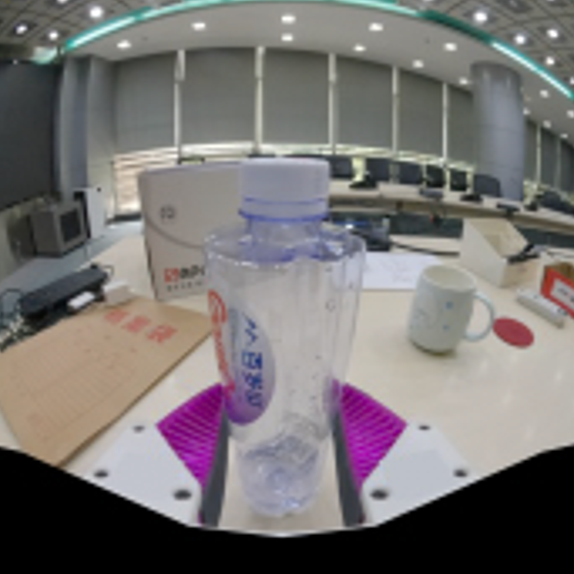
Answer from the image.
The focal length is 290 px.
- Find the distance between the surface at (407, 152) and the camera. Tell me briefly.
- 530.2 cm from the camera.
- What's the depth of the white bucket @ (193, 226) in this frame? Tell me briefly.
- Depth: 45.8 cm.
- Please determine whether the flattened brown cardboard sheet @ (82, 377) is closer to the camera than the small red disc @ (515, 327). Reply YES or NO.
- YES.
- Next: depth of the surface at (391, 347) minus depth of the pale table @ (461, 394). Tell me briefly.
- Around 9.3 cm, I think.
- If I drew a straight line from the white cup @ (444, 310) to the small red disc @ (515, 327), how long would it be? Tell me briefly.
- Approximately 22.6 cm.
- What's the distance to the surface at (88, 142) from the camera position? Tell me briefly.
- Around 328.1 cm.
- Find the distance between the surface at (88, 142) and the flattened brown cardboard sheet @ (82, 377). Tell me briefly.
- Approximately 467.5 cm.
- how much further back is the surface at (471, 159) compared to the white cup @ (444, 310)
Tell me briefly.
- 521.4 cm, approximately.
